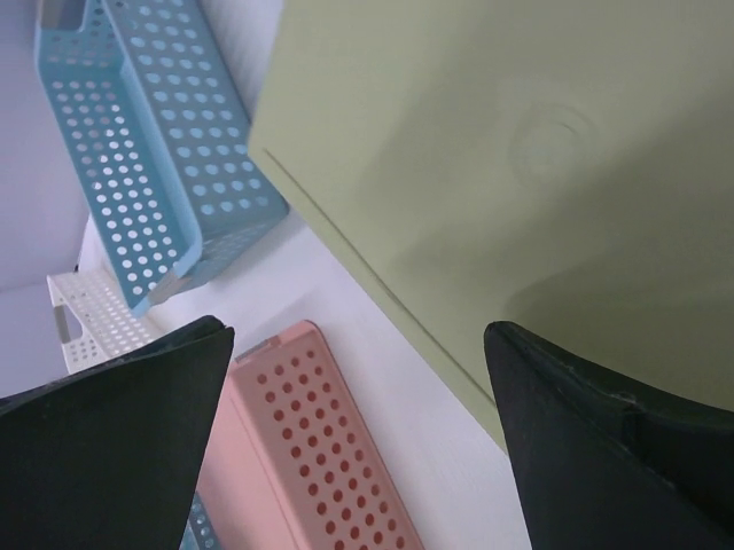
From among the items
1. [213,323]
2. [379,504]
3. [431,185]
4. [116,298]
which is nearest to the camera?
[213,323]

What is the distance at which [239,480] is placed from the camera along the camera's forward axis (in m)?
0.37

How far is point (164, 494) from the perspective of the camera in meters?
0.10

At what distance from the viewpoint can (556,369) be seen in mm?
99

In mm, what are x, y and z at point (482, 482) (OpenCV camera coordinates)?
(78, 136, 297)

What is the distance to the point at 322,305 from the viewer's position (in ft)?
1.20

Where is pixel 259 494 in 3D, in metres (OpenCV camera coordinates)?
(-0.080, 0.167, 0.344)

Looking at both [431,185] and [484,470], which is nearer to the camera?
[431,185]

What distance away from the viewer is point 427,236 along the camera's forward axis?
0.17 meters

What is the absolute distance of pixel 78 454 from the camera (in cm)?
7.2

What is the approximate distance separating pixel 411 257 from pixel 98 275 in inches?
28.13

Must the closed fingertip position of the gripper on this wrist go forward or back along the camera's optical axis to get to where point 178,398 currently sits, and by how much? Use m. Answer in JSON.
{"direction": "back", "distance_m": 0.040}

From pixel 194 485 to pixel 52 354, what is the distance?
3.141 ft

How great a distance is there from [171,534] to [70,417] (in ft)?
0.17

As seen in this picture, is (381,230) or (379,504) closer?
(381,230)

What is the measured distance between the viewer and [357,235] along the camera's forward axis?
19.8cm

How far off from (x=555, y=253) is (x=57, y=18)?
1.644ft

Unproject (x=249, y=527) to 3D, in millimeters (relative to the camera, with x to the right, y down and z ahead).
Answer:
(-96, 210, 376)

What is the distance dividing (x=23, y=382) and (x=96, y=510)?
977 mm

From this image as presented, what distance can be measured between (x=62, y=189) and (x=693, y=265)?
81.0cm

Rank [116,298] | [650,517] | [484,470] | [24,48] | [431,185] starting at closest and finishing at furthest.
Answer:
[650,517] < [431,185] < [484,470] < [24,48] < [116,298]

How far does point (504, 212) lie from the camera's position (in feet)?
0.48

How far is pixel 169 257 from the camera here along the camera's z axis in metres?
0.48

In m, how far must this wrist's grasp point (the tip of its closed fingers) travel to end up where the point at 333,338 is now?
0.22

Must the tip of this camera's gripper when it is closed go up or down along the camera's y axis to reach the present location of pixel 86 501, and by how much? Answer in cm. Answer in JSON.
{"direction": "down", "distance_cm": 1.9}

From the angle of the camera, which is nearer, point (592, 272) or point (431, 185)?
point (592, 272)

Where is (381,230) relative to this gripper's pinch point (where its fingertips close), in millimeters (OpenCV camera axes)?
(10, -38, 38)
